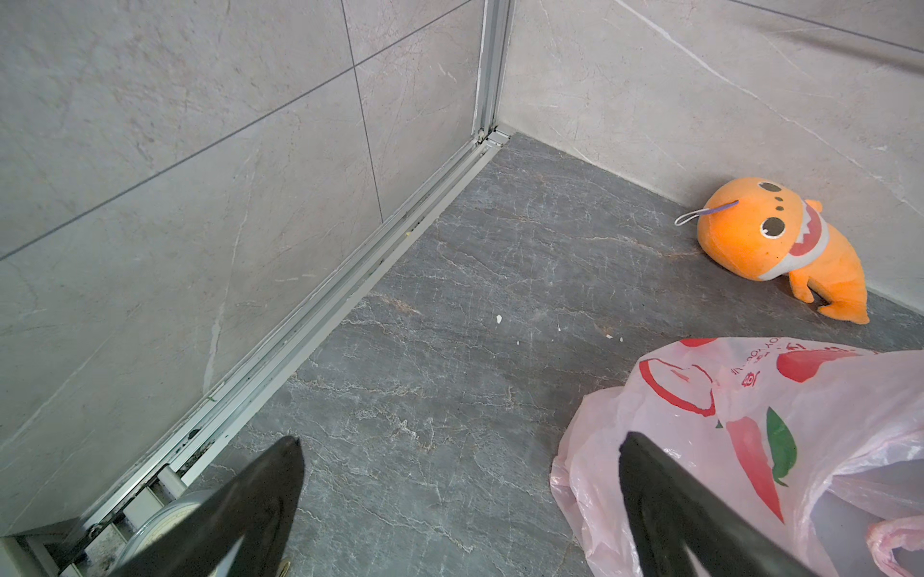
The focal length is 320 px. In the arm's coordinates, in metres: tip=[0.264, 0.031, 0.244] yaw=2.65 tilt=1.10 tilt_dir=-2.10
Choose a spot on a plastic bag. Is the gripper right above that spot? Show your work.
Plastic bag: pixel (775, 413)
Spot straight below the gripper: (441, 506)
Offset right in the image ≈ 0.191 m
Offset up in the image ≈ 0.035 m
Image right, in the arm's axes = (cos(yaw), sin(yaw)) = (cos(2.65), sin(2.65)) = (-0.882, 0.472)
Image up, in the arm's axes = (-sin(yaw), cos(yaw)) = (-0.472, -0.882)
Move = offset right × image right + offset up × image up = 0.191 × (-0.882, 0.472) + 0.035 × (-0.472, -0.882) = (-0.185, 0.059) m
New position = tip + move = (0.264, 0.031) + (-0.185, 0.059) = (0.079, 0.090) m
Length of the move = √((-0.185)² + 0.059²) = 0.194 m
Lined up (within 0.02 m)? 0.194 ≥ 0.02, so no
